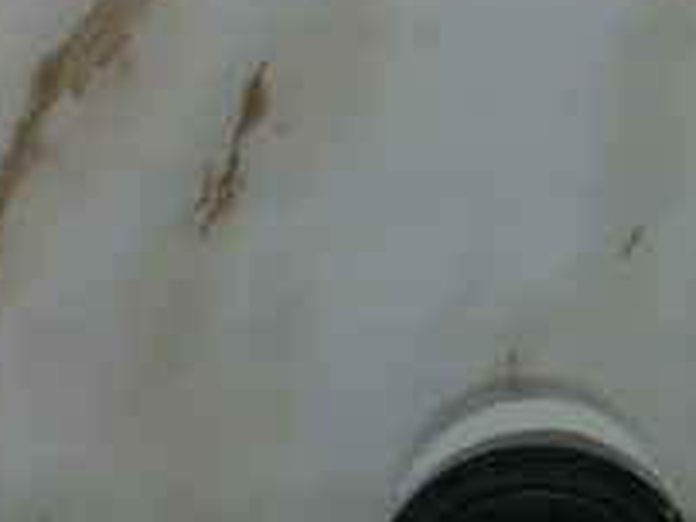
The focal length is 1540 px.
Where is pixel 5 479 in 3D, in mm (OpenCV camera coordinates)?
(-82, 53, 397)

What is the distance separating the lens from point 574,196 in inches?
15.05

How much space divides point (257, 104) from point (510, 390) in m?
0.095

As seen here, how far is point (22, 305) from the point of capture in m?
0.395

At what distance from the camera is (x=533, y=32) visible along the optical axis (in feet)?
1.252

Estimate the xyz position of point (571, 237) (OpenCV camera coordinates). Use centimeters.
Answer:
(5.6, -0.6, 38.3)

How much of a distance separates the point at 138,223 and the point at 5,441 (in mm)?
62

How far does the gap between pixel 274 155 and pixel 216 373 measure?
0.056 metres

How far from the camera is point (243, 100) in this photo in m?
0.388

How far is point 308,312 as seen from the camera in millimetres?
389

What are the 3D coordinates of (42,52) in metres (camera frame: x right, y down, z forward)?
(-0.074, -0.052, 0.392)

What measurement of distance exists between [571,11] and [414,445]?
0.377 ft

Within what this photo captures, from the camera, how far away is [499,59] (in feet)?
1.255

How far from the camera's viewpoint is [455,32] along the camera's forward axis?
0.383 meters

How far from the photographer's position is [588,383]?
0.383 metres

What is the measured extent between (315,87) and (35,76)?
6.8 cm

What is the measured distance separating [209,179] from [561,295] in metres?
0.092

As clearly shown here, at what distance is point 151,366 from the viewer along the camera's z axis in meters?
0.392
